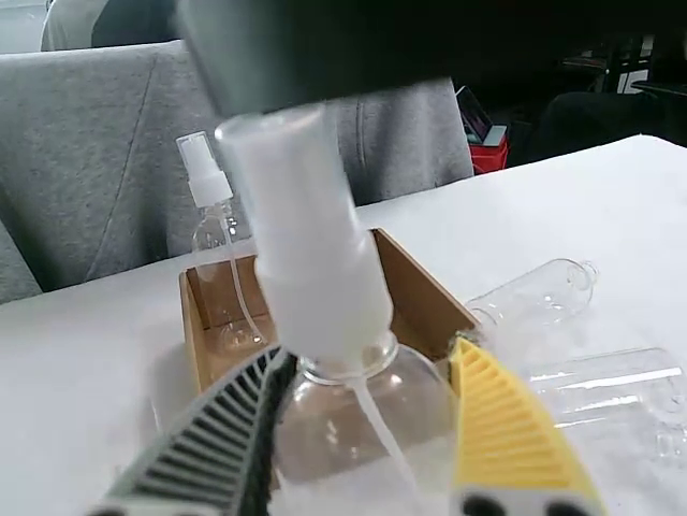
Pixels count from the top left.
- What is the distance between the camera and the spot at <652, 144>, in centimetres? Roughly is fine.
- About 63 centimetres
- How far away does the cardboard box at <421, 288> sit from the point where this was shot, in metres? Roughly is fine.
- About 0.36 metres
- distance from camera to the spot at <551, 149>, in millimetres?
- About 1560 millimetres
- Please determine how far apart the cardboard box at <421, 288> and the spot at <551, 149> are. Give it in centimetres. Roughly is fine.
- About 140 centimetres
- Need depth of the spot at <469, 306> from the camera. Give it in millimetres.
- About 382 millimetres
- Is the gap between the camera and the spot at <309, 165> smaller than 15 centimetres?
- Yes
